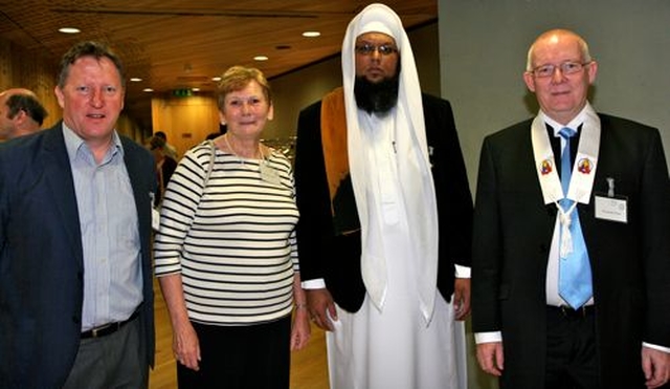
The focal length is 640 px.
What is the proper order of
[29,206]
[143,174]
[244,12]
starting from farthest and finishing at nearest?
1. [244,12]
2. [143,174]
3. [29,206]

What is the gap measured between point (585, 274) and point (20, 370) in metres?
1.77

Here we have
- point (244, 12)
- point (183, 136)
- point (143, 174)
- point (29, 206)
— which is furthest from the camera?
point (183, 136)

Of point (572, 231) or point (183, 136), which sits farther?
point (183, 136)

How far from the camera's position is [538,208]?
82.9 inches

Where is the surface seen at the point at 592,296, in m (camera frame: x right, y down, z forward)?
(0.82, 0.32, 2.03)

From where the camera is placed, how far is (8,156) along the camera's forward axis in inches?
75.8

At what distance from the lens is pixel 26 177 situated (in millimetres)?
1919

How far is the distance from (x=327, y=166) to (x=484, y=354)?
36.9 inches

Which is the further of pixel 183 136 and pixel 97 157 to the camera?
pixel 183 136

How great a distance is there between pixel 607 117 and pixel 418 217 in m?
0.76

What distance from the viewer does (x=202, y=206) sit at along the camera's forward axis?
7.57ft

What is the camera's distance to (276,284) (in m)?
2.41

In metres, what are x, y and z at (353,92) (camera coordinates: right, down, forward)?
(0.07, -0.41, 2.56)

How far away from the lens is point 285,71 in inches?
427

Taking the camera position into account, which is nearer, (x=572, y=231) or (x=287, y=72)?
(x=572, y=231)

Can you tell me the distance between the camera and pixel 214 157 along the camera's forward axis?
2363mm

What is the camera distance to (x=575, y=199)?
206cm

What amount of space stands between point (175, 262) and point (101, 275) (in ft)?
1.10

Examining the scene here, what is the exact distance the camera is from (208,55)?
880 cm

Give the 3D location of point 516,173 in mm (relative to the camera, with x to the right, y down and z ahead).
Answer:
(615, -71, 2170)

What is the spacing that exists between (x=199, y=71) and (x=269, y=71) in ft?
3.82

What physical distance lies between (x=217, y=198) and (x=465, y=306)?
43.5 inches
